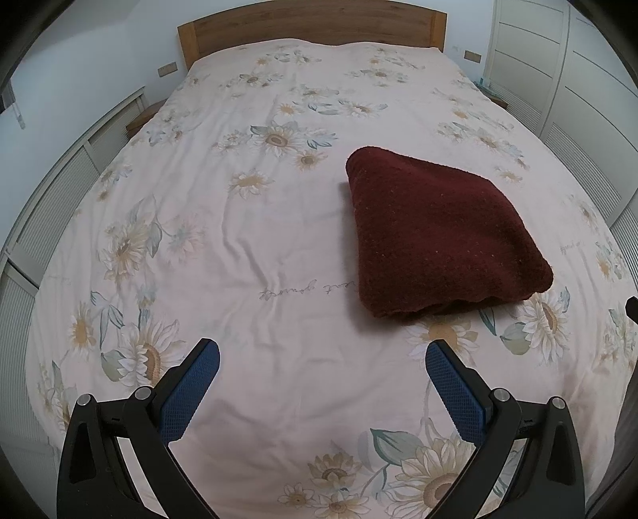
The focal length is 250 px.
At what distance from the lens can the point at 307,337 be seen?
0.859ft

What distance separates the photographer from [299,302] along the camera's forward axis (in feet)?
0.934

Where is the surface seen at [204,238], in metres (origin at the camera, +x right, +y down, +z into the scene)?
(-0.172, -0.045, 0.336)

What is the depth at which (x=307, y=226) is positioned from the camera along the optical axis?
1.127ft

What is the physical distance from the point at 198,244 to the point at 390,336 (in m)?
0.290

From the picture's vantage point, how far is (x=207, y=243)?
0.330 meters

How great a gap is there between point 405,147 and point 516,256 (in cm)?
34.1

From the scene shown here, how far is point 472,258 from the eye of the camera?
230 millimetres

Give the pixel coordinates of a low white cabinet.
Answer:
(60, 199)

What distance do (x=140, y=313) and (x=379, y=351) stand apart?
31.6cm

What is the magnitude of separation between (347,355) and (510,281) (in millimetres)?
203

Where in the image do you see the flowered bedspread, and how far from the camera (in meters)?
(247, 223), 0.349 meters

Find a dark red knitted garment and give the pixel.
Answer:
[442, 235]

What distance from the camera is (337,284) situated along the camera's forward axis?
295 mm

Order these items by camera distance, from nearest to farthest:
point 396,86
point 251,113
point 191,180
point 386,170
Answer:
point 386,170 < point 191,180 < point 251,113 < point 396,86

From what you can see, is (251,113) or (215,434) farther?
(251,113)

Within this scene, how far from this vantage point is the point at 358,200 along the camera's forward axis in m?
0.284

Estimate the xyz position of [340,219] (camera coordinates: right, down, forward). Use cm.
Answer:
(2.9, -7.0, 34.8)

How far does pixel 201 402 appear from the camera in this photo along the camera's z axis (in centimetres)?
22.2

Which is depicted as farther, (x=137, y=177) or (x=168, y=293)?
(x=137, y=177)
